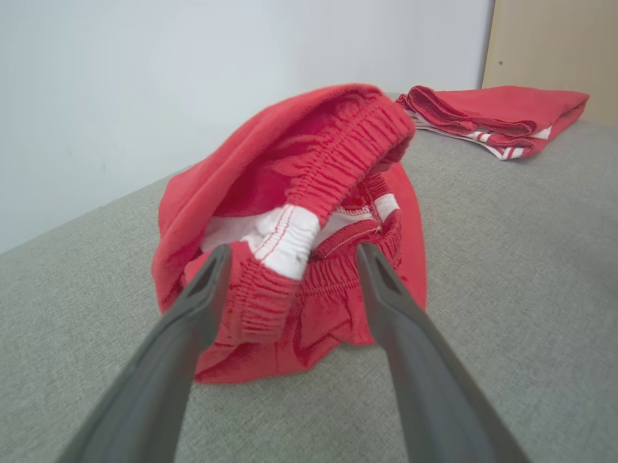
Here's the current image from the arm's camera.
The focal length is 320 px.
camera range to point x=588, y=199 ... 10 inches
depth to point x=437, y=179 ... 11 inches
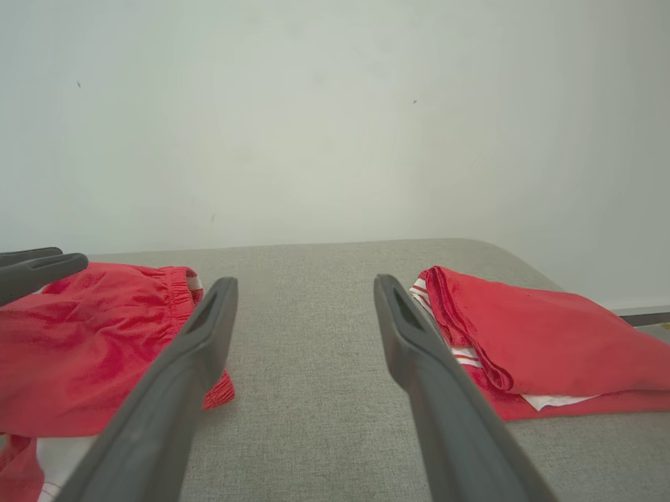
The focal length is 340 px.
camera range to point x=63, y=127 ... 22 inches
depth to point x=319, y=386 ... 10 inches
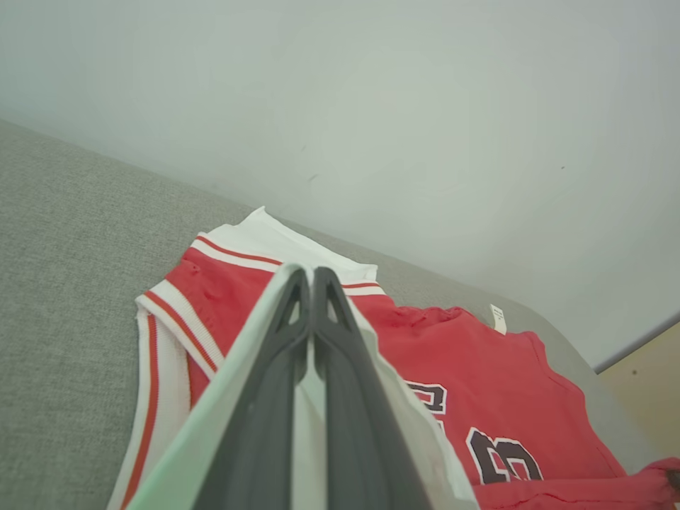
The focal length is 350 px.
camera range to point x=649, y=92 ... 22 inches
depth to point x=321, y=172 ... 19 inches
